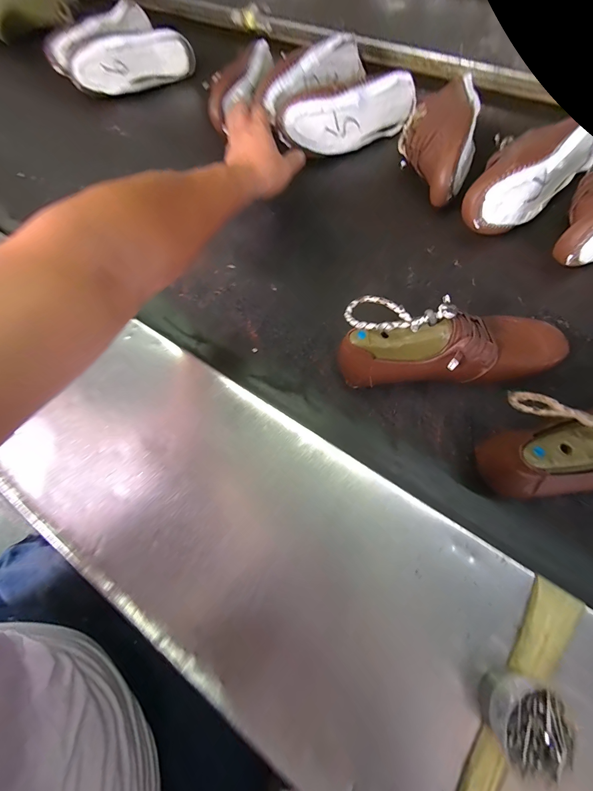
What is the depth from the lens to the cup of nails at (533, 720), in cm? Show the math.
Opposite edges: (492, 671), (558, 783)
Physical span parallel to the image plane ≈ 9.1 cm
Apparent span = √((558 − 492)² + (783 − 671)²) = 130 px
Focal length ≈ 310 px
Distance from the camera = focal length × physical span ÷ apparent span = 310 × 9.1 ÷ 130 = 21.7 cm
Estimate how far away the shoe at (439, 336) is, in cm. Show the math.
Opposite edges: (338, 349), (567, 339)
Physical span parallel to the image plane ≈ 24.5 cm
Apparent span = √((567 − 338)² + (349 − 339)²) = 229 px
Distance from the camera = focal length × physical span ÷ apparent span = 310 × 24.5 ÷ 229 = 33.2 cm
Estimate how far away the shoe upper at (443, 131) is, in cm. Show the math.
Opposite edges: (469, 73), (434, 207)
Physical span parallel to the image plane ≈ 20.8 cm
Apparent span = √((469 − 434)² + (207 − 73)²) = 138 px
Distance from the camera = focal length × physical span ÷ apparent span = 310 × 20.8 ÷ 138 = 46.7 cm
